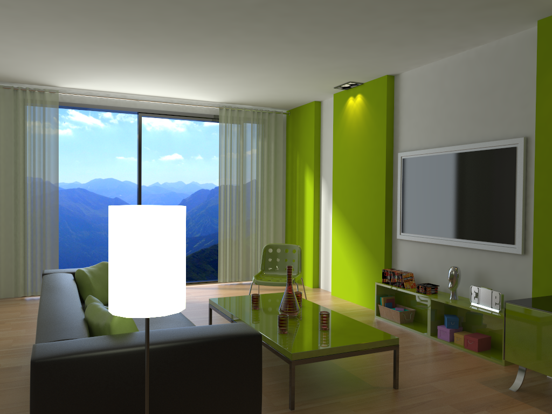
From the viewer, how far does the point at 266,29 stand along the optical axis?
12.7ft

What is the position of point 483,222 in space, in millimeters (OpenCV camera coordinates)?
(1803, 134, 4159)

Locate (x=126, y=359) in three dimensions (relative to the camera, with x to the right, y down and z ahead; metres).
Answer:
(-0.64, 0.65, 2.05)

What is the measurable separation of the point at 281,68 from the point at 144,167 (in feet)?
27.5

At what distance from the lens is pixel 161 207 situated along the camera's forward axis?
171 cm

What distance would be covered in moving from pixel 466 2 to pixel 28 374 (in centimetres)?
403

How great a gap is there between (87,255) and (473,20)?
10.9 m

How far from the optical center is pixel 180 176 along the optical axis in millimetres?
12883

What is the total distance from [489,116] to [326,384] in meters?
2.64

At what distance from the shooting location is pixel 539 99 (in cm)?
360

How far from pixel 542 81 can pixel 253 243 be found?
14.9 feet

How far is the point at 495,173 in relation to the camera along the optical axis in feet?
13.3

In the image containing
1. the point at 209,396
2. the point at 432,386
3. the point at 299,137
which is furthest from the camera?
the point at 299,137

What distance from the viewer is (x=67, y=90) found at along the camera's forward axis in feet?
20.2

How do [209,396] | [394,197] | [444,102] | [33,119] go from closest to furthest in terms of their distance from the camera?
[209,396], [444,102], [394,197], [33,119]

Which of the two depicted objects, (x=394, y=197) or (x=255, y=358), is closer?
(x=255, y=358)

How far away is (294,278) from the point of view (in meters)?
4.92

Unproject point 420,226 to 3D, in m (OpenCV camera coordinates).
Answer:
(1.47, 0.19, 4.86)

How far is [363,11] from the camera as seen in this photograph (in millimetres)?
3464

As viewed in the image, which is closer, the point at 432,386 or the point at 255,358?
the point at 255,358

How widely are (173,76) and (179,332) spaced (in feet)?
12.6

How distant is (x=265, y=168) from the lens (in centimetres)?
724
